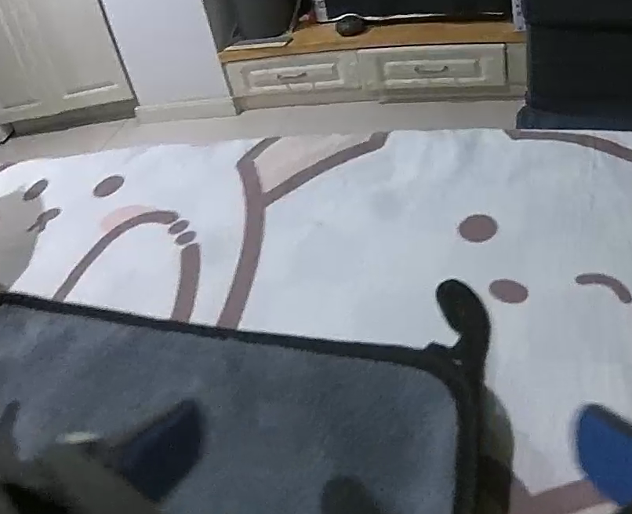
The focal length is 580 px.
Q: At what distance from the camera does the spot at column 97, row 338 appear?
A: 27.3 centimeters
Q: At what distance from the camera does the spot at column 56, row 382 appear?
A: 25.7 centimeters
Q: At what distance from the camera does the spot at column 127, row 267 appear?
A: 32.5 centimeters
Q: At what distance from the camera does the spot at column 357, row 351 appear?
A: 23.3 centimeters
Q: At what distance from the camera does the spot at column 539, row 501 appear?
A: 17.5 centimeters
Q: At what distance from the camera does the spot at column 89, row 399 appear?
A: 24.6 centimeters
